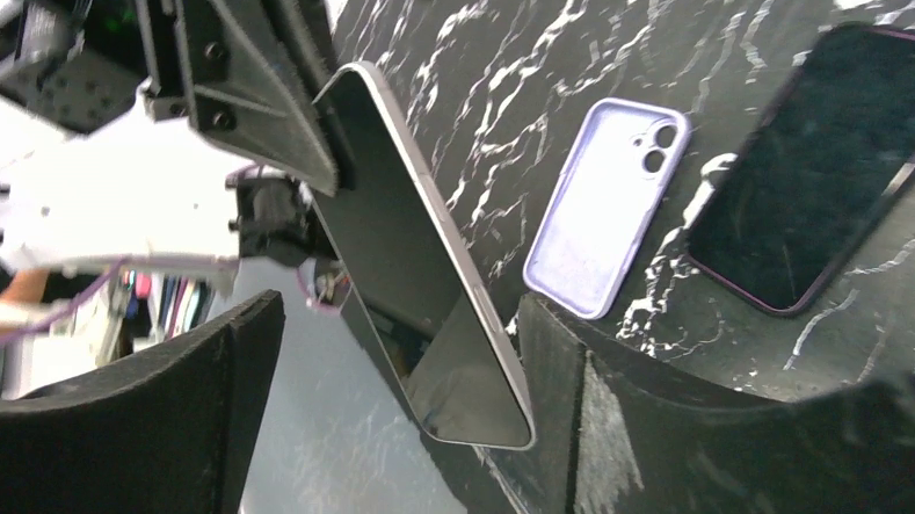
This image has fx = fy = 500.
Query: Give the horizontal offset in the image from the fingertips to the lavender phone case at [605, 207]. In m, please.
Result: 0.140 meters right
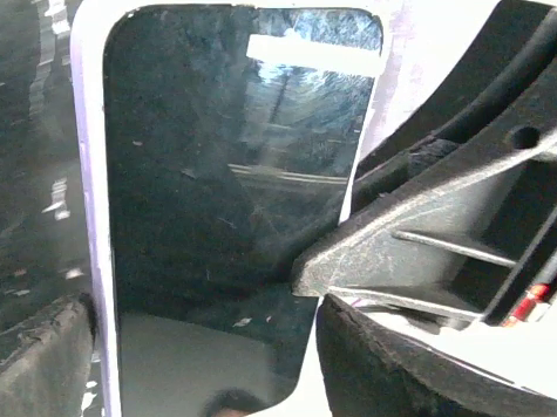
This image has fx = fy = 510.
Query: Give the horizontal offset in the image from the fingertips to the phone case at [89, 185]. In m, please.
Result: 0.026 meters left
